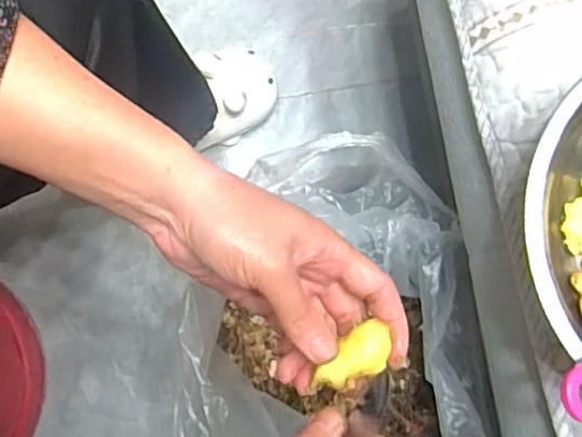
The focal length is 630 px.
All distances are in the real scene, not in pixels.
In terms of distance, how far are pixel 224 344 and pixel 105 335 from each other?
5.96 inches

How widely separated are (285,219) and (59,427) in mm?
586

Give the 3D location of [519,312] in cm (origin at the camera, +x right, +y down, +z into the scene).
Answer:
(15.2, 6.2, 42.4)

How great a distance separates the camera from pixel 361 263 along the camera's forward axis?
34.6 centimetres

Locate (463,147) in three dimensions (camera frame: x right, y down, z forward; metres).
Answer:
(0.130, -0.054, 0.472)

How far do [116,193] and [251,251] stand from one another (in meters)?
0.08

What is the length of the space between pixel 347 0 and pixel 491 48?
0.46 metres

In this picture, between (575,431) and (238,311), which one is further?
(238,311)

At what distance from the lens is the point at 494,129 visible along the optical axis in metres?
0.42

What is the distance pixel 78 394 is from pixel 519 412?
0.54m

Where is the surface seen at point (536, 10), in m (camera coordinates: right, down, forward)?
(0.159, -0.135, 0.402)

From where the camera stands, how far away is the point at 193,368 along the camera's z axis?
53.8 centimetres

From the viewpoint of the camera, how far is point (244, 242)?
308 mm

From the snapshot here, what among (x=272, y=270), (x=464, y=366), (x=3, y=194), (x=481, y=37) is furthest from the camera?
(x=464, y=366)

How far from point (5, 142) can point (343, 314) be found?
202 mm

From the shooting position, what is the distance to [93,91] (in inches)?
12.47

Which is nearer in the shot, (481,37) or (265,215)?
(265,215)

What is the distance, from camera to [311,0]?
842 mm

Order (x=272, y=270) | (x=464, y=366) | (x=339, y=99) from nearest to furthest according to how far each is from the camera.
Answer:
1. (x=272, y=270)
2. (x=464, y=366)
3. (x=339, y=99)

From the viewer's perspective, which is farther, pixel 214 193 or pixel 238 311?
pixel 238 311

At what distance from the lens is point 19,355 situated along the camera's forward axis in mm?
725

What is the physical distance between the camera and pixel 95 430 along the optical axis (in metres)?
0.77

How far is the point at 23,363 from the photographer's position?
28.71 inches
